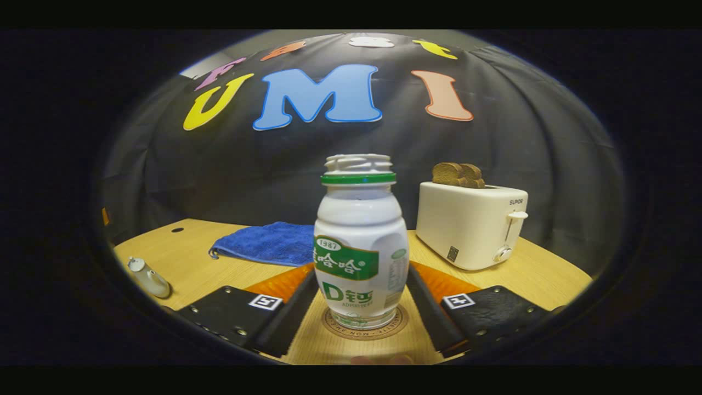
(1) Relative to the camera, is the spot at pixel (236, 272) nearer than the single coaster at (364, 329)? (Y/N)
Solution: N
